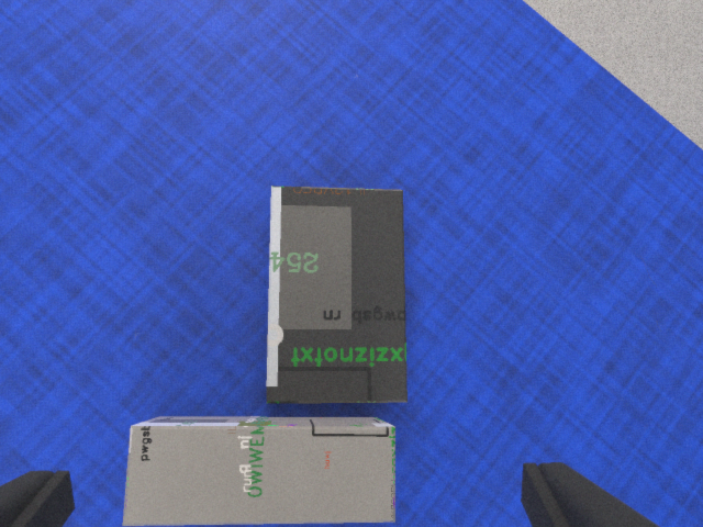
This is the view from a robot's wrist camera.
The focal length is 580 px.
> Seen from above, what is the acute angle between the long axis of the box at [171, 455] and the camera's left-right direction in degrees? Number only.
1
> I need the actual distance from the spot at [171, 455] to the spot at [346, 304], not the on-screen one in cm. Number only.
7.7
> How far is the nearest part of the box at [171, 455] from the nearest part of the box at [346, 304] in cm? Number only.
0.5
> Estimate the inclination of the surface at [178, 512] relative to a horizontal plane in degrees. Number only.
0
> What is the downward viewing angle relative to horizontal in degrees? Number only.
78
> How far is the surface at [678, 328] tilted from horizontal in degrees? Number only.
0
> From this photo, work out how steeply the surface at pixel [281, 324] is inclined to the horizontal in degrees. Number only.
0
